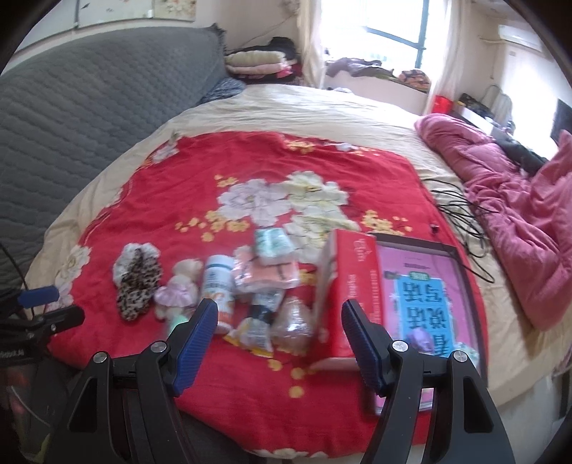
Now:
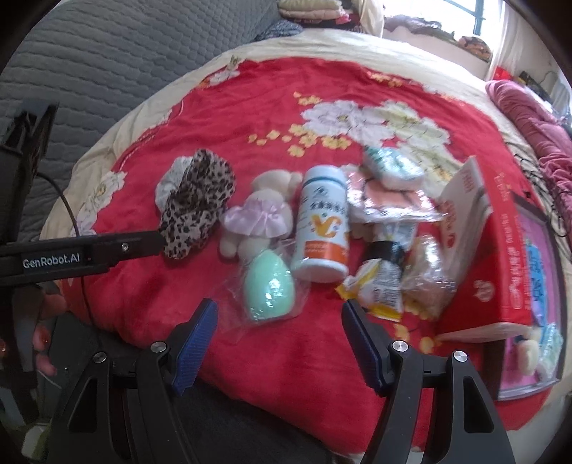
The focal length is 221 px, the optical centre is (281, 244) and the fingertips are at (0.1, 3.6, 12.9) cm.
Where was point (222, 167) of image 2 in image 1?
[151, 260]
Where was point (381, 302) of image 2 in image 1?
[255, 345]
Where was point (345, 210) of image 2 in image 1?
[229, 286]
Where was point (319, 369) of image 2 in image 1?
[215, 387]
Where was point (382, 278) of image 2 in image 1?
[253, 330]
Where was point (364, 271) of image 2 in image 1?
[241, 325]
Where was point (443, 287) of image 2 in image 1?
[301, 334]
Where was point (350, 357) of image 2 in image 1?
[235, 379]
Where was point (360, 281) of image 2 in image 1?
[239, 332]
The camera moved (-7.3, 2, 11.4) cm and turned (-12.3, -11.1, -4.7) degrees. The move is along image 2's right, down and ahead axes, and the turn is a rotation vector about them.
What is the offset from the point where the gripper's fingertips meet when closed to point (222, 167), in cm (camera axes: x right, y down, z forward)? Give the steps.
Match in image 1: (151, 260)
Lens distortion: too large to triangulate
Depth ≈ 19.5 cm
Right of the camera ≈ -5.6 cm
Down from the camera ≈ -7.3 cm
From the fingertips = (right, down, depth) − fingertips = (-5.6, -7.3, 19.5) − (0.1, 3.6, 12.9) = (-5.7, -10.9, 6.6) cm
Between the fingers? no
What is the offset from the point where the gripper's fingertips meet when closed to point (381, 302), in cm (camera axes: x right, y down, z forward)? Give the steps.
Match in image 1: (255, 345)
Lens distortion: too large to triangulate
Depth ≈ 17.0 cm
Right of the camera ≈ 8.5 cm
Down from the camera ≈ 5.0 cm
From the fingertips = (right, down, depth) − fingertips = (8.5, 5.0, 17.0) − (0.1, 3.6, 12.9) = (8.4, 1.4, 4.1) cm
Between the fingers? no
